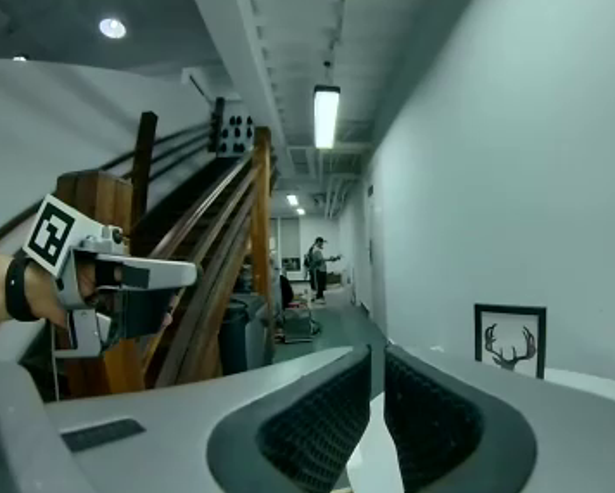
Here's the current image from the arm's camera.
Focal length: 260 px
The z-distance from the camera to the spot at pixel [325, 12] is 137 cm.
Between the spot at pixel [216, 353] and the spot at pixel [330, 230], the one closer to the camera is the spot at pixel [216, 353].
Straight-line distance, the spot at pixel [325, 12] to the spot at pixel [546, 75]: 152 cm.
